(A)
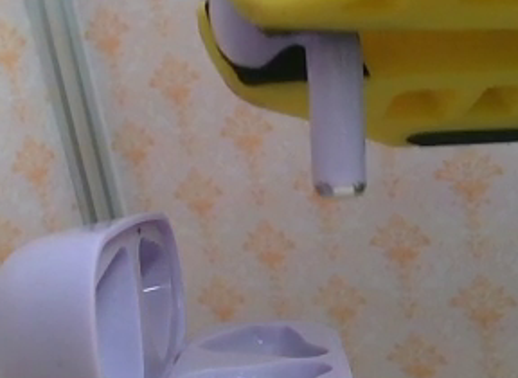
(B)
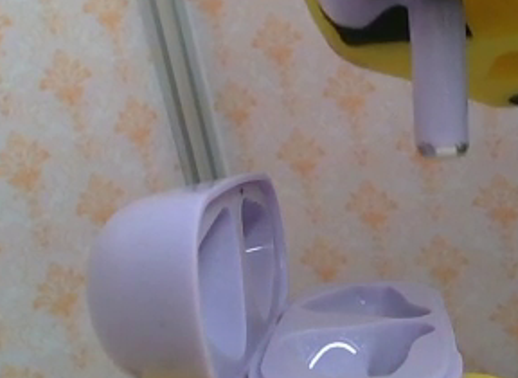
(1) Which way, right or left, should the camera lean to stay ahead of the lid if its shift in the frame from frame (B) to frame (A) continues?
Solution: Left
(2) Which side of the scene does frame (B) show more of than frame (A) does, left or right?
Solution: Left
